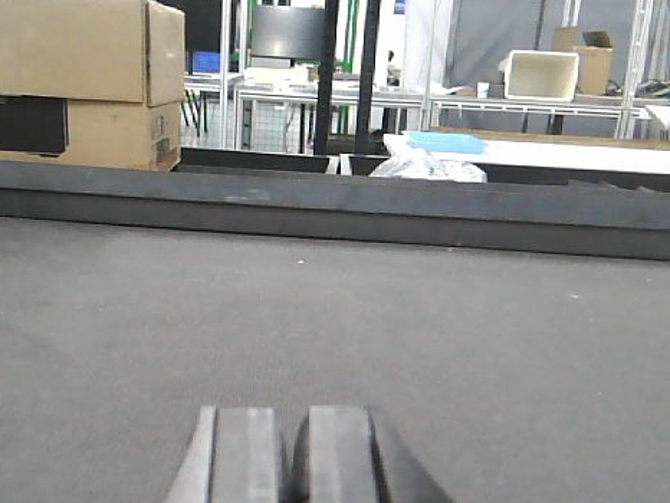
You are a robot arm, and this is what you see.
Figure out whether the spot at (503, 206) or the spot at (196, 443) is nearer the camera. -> spot at (196, 443)
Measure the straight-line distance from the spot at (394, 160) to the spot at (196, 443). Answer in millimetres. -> 1572
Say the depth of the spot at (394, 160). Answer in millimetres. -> 1649
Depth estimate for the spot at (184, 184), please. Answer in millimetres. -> 902
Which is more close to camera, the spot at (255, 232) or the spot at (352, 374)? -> spot at (352, 374)
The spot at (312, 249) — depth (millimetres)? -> 877
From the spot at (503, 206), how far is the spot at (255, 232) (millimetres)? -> 316
